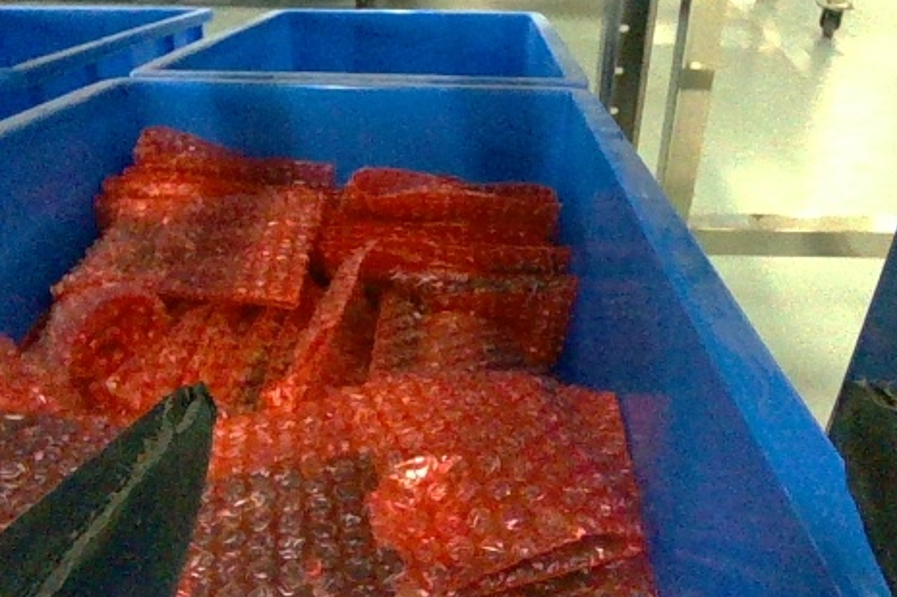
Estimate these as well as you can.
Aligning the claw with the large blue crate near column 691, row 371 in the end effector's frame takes 0.060m to the right and 0.078m down.
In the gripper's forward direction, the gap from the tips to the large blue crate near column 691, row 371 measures 0.104m.
